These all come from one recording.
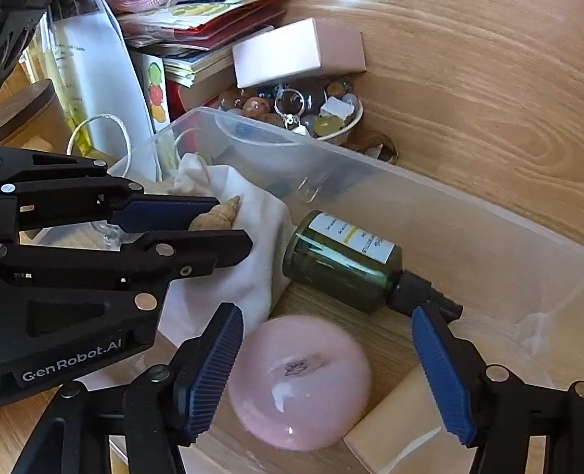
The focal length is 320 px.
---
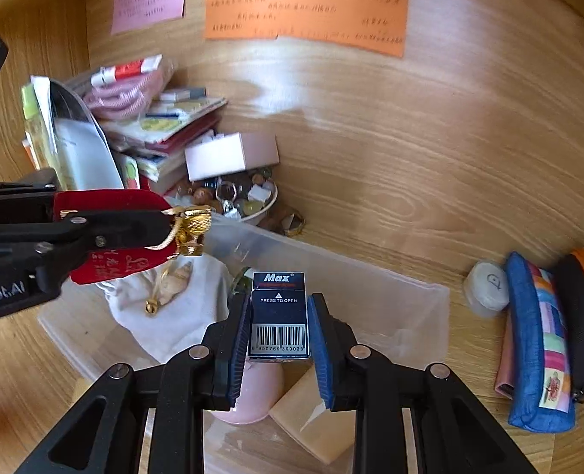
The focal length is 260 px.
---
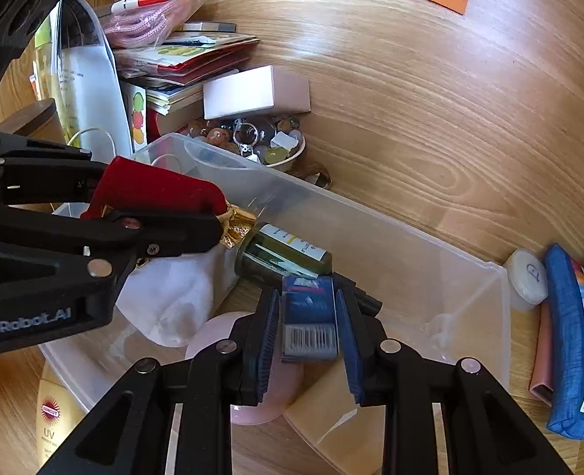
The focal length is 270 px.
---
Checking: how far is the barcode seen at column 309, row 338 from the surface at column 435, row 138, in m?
~0.203 m
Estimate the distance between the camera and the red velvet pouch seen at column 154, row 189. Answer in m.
~0.098 m
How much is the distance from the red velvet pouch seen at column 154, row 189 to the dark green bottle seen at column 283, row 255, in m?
~0.085 m
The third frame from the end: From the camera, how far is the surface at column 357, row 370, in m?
~0.120 m
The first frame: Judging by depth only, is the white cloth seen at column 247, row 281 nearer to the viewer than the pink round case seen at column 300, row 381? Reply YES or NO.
NO
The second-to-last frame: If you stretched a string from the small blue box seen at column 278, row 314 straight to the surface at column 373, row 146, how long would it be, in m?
~0.199 m
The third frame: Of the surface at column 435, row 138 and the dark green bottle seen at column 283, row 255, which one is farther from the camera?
the surface at column 435, row 138
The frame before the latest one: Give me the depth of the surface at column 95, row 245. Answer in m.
~0.090 m
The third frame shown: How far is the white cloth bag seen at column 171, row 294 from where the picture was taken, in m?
~0.138 m
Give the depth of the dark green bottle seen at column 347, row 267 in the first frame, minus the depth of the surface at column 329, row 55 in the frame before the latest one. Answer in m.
-0.050 m
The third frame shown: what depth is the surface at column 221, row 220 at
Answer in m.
~0.134 m
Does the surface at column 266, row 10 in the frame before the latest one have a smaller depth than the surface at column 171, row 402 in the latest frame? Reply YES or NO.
NO
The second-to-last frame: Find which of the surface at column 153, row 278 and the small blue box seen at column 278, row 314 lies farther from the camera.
the surface at column 153, row 278
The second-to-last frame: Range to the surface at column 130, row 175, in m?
~0.227 m
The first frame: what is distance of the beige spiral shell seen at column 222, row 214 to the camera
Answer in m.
~0.156 m
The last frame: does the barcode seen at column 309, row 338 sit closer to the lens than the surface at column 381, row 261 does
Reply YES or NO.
YES
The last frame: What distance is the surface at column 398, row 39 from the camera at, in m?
~0.163 m
